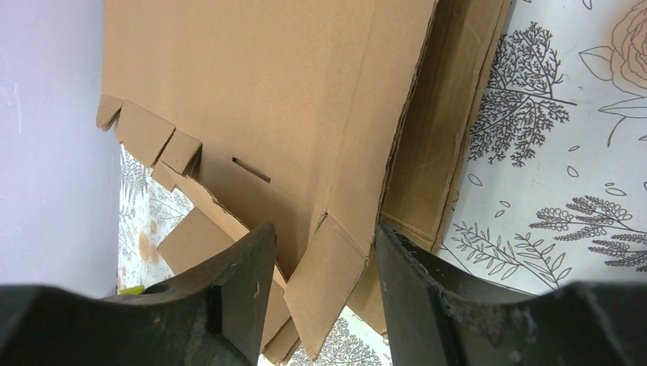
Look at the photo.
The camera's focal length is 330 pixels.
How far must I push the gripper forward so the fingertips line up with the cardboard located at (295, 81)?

around 4.5 inches

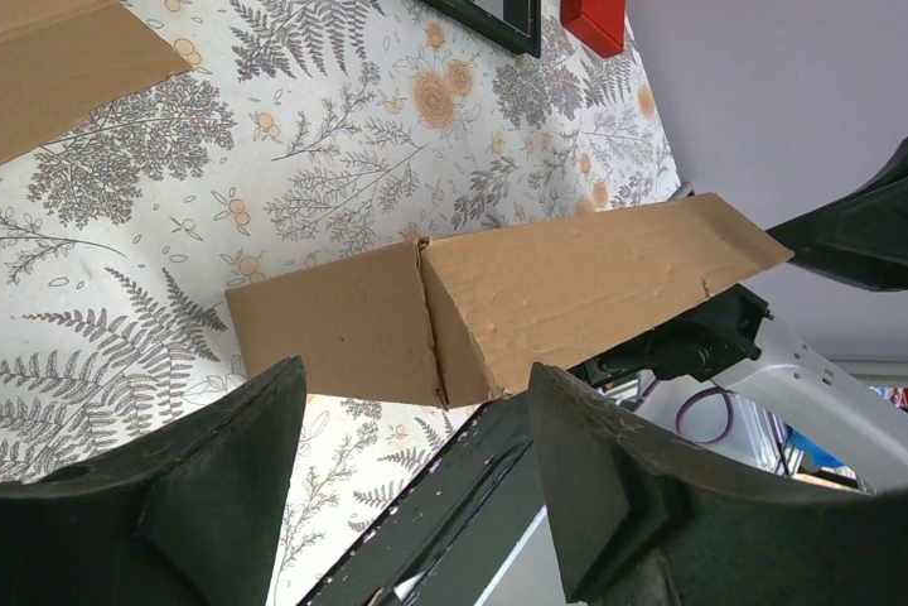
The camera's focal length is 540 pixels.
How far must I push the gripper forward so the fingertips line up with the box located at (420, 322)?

around 1.5 inches

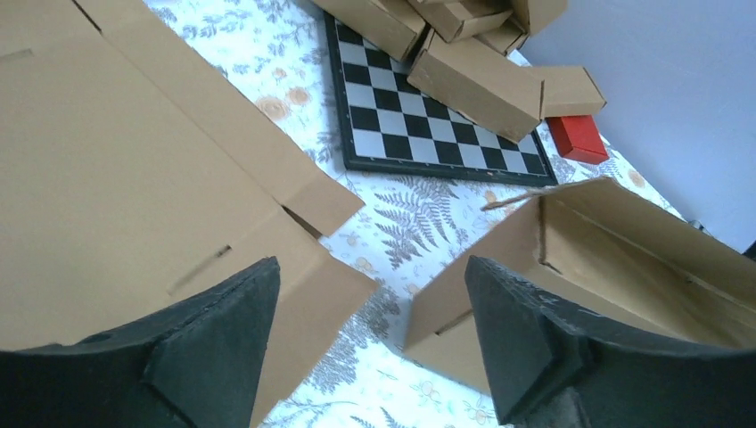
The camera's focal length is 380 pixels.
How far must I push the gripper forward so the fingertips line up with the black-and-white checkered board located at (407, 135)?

around 11.4 inches

